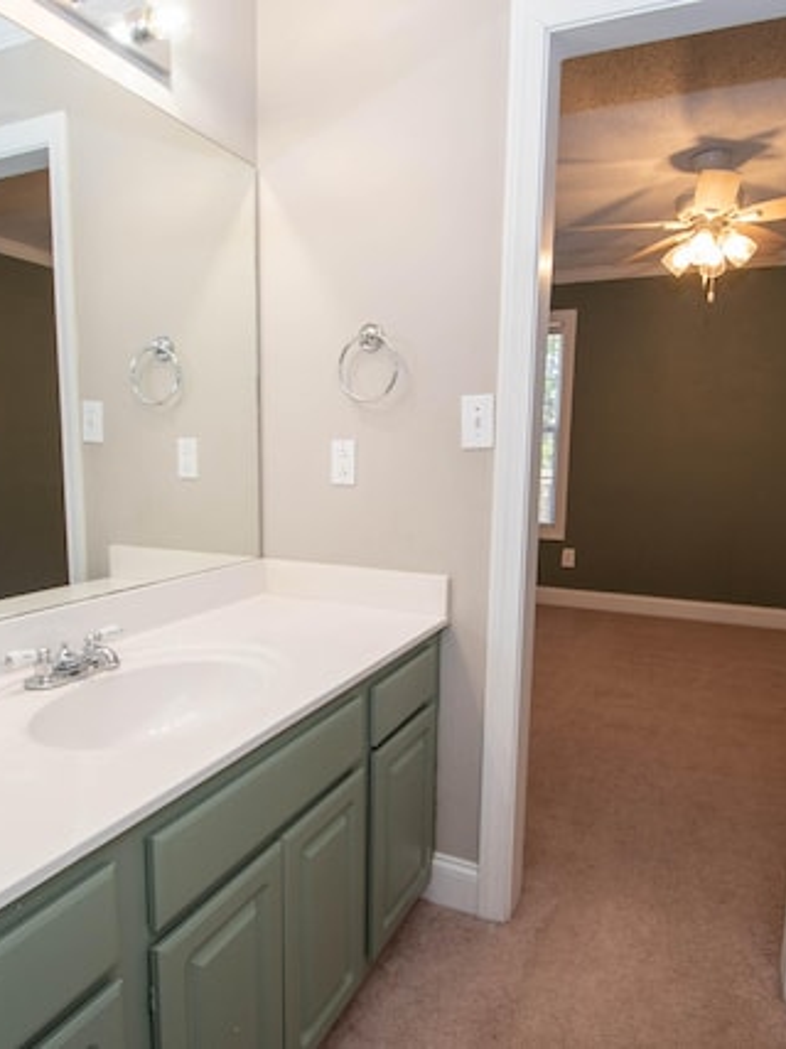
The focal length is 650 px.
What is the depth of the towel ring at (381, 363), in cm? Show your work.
Endpoints: (370, 323), (370, 403)
Actual span ~ 21.6 cm
Span in pixels = 403 - 323 = 80 px
Depth = focal length * actual span / span in pixels = 650 * 21.6 / 80 = 175.5 cm
